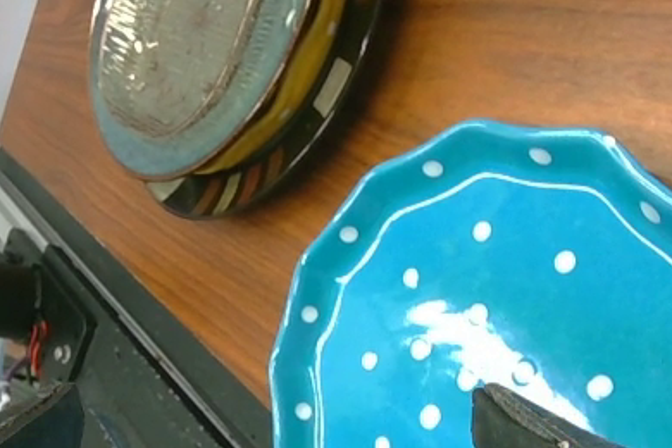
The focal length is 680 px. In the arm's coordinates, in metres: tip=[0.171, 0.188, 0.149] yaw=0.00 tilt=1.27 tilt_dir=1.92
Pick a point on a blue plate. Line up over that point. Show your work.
Blue plate: at (509, 255)
Spot straight below the gripper: (564, 426)
Gap right in the picture ≈ -0.010 m
Gap up in the picture ≈ 0.064 m
Picture right, in the arm's axes = (cos(yaw), sin(yaw)) = (cos(0.00), sin(0.00)) = (1.000, 0.000)
Picture up, in the arm's axes = (-sin(yaw), cos(yaw)) = (0.000, 1.000)
Move = gap right × picture right + gap up × picture up = -0.010 × (1.000, 0.000) + 0.064 × (0.000, 1.000) = (-0.010, 0.064) m
Goal = tip + move = (0.171, 0.188) + (-0.010, 0.064) = (0.161, 0.252) m
Distance to move = √((-0.010)² + 0.064²) = 0.065 m
Lined up before moving (within 0.02 m)? 0.065 ≥ 0.02, so no
